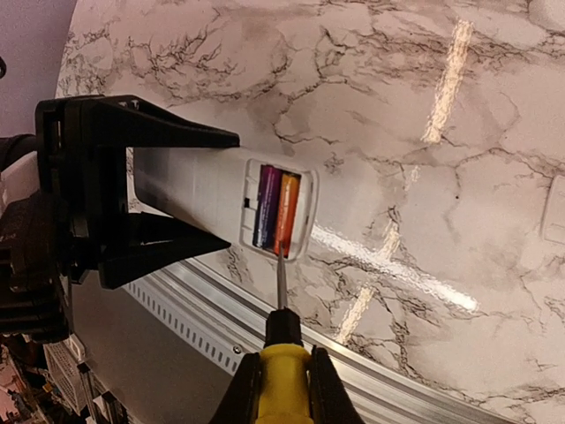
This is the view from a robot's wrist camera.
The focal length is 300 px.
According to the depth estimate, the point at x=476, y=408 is 199 mm from the camera.
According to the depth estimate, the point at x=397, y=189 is 214 mm from the camera.
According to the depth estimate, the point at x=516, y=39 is 148 mm from the camera.
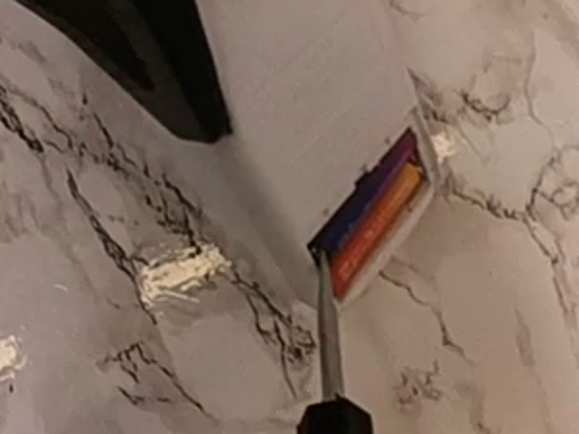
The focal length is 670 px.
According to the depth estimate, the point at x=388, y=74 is 154 mm from the camera.
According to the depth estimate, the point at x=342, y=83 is 143 mm from the camera.
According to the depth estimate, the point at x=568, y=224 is 221 mm from the camera.
